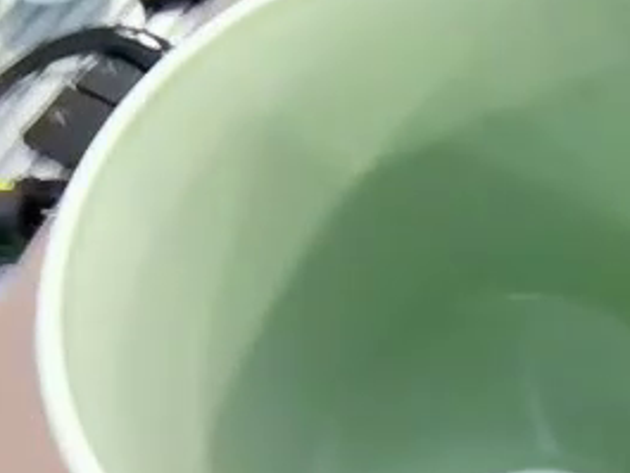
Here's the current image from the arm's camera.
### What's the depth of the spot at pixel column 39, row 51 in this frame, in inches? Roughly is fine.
Around 29 inches

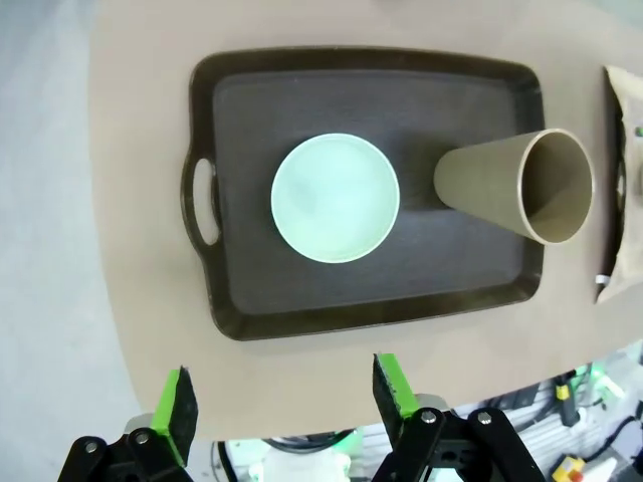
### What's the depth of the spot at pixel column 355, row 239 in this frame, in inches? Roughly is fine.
Around 14 inches

